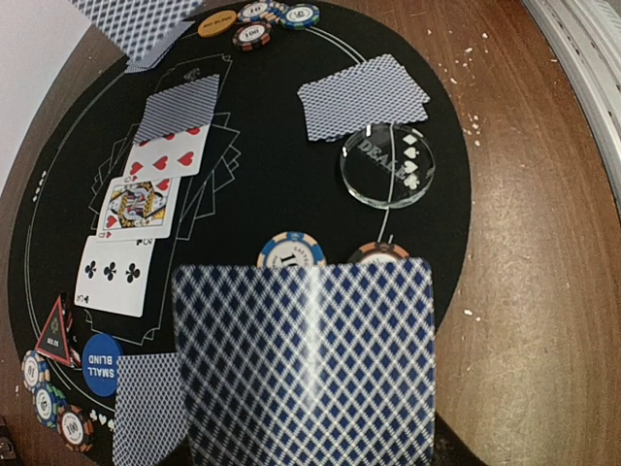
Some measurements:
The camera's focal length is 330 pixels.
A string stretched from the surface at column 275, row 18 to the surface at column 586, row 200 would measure 32 cm.
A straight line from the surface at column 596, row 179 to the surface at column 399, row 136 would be 15 cm long.
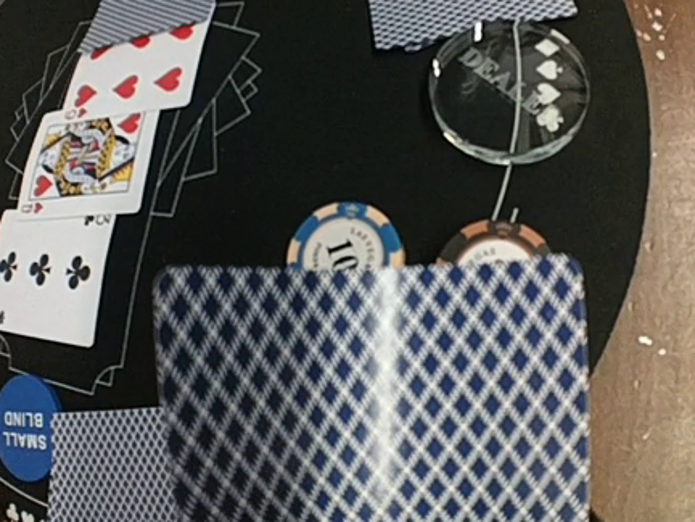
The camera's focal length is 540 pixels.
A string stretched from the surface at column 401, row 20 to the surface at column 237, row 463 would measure 20 cm.
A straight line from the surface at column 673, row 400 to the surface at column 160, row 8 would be 29 cm long.
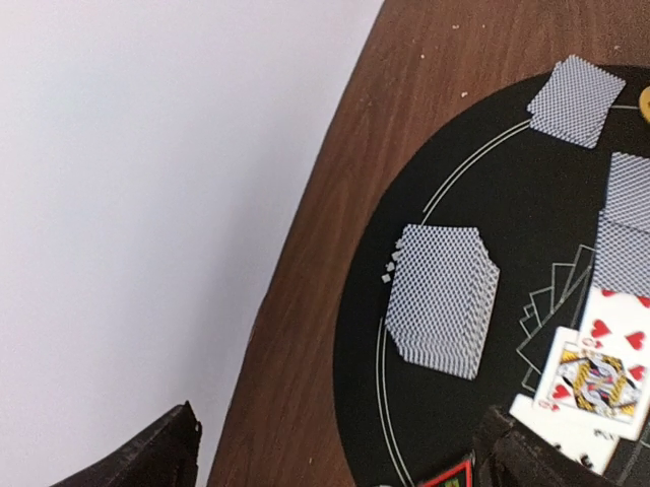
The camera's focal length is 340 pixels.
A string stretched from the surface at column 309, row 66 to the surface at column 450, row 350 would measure 34 cm.
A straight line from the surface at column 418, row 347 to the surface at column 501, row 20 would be 36 cm long.
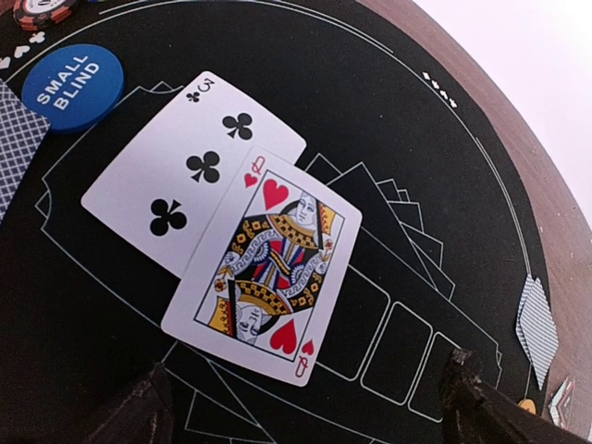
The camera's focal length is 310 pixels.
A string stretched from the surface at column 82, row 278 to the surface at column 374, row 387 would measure 13 cm.
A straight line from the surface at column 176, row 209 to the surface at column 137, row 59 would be 8 cm long.
